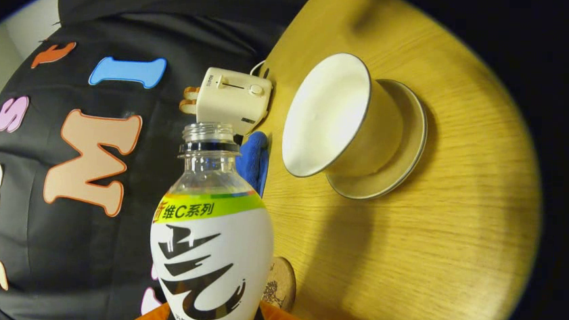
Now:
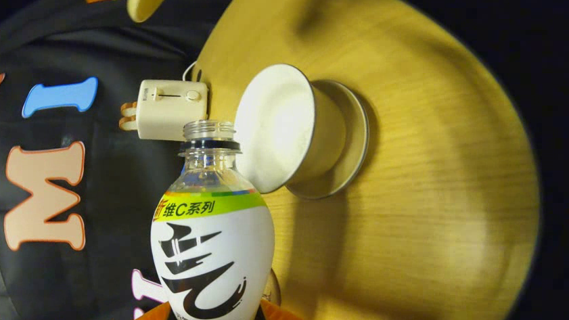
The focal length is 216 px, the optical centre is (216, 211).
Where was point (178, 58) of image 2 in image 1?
[249, 55]
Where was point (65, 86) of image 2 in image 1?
[134, 62]
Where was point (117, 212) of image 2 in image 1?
[159, 189]
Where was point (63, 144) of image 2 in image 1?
[122, 115]
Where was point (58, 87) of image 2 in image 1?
[127, 62]
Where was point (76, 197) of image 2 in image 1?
[123, 166]
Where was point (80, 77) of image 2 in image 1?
[150, 57]
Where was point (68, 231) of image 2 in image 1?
[106, 196]
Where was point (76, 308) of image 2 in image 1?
[89, 272]
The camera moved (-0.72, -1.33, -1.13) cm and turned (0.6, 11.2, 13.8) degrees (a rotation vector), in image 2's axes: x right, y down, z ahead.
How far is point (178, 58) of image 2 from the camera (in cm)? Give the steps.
In image 1: (249, 55)
Lens distortion: too large to triangulate
Estimated depth ≈ 58.6 cm
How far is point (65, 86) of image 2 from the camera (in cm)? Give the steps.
In image 1: (134, 62)
Lens distortion: too large to triangulate
Estimated depth ≈ 49.6 cm
